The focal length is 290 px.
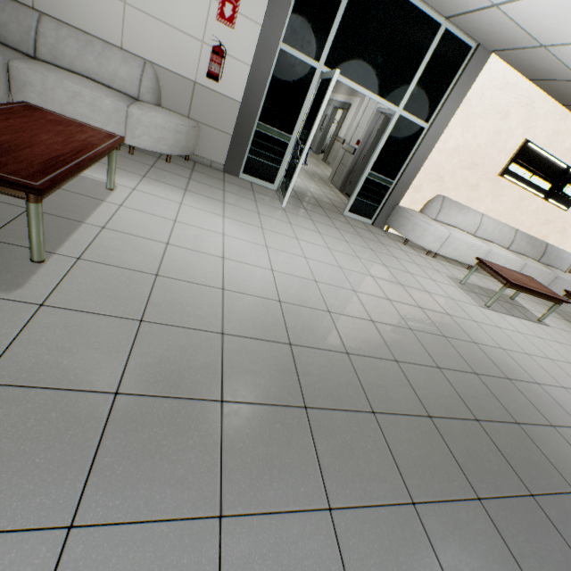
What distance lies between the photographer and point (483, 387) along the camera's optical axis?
2635mm

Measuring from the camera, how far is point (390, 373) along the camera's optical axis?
227 cm

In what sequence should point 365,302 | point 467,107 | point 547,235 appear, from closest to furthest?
point 365,302
point 467,107
point 547,235

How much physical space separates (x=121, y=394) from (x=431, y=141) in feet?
20.4

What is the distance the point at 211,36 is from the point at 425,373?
16.7 ft

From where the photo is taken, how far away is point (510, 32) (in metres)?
3.91

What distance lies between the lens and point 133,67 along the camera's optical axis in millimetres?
3926

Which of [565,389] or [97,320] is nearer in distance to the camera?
[97,320]

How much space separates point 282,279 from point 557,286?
26.3 ft

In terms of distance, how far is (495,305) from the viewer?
4.95 metres

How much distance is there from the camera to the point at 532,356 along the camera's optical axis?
3715 millimetres

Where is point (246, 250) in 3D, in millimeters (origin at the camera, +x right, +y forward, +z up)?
(-410, 3020, 373)

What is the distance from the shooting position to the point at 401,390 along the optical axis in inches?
84.8

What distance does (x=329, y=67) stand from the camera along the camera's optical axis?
4.51 m

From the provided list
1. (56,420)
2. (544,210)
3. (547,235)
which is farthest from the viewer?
(547,235)

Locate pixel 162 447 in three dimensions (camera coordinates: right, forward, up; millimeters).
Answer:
(-531, 1235, -701)

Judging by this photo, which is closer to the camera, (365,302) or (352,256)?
(365,302)

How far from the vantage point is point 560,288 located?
7.16 metres

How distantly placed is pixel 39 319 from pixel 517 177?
8.12 m

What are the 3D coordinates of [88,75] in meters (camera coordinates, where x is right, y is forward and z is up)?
(-2.64, 3.82, 2.81)

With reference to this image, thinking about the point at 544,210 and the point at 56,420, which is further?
the point at 544,210

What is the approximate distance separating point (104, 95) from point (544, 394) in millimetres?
6097

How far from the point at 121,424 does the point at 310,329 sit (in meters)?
1.44
